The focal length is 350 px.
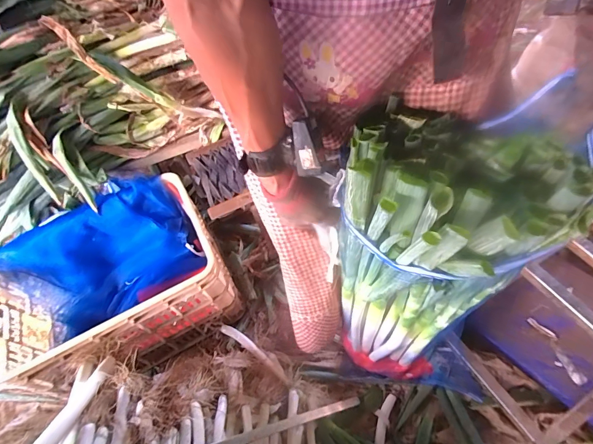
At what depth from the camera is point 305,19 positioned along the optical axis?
37.2cm

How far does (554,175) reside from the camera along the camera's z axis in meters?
0.417

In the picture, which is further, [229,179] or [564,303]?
[229,179]

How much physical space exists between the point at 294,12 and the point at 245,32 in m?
0.099

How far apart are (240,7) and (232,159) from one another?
25.79 inches

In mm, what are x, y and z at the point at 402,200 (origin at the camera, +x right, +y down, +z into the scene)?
(120, -24, 402)

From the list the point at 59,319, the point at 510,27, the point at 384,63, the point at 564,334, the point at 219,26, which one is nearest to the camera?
the point at 219,26

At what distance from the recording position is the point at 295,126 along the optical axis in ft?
1.293

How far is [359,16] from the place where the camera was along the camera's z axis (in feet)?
1.177

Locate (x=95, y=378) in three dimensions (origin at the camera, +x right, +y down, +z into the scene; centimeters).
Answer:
(-42.2, 32.8, 73.3)

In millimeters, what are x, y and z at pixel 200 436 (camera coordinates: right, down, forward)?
(-192, 431, 703)

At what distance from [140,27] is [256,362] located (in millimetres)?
922

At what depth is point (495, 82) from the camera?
1.556 ft

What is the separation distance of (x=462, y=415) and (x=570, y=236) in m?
0.656

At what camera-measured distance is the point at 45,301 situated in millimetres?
1005

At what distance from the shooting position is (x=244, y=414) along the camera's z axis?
74.9 centimetres

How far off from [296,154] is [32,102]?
2.665 feet

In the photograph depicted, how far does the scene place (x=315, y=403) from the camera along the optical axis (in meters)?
0.831

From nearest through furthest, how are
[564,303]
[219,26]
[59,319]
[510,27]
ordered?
[219,26] → [510,27] → [564,303] → [59,319]

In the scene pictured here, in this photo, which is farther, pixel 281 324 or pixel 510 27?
pixel 281 324

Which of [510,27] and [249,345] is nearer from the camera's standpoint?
[510,27]

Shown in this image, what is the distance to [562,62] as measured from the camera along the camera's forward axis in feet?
3.669

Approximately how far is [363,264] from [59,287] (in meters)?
0.913
